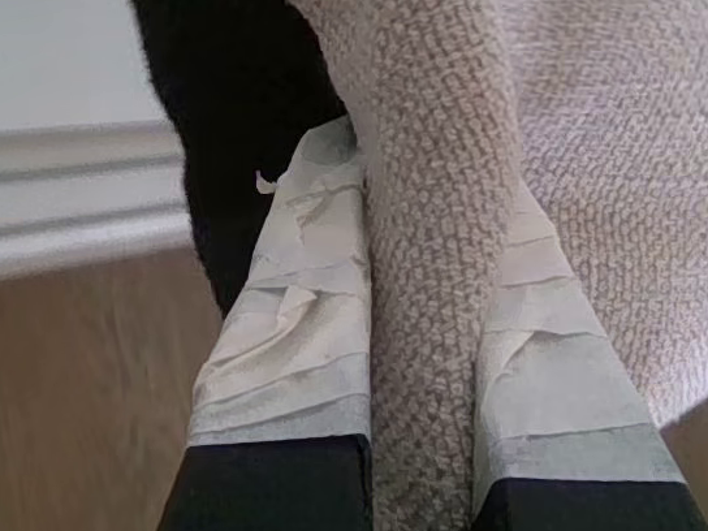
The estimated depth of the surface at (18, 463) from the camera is 69.1 centimetres.
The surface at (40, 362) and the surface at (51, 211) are 13.7 centimetres apart.
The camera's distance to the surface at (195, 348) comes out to 81.8 centimetres.
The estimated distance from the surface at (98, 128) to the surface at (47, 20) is 9.5 centimetres.
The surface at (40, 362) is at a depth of 70.9 centimetres.
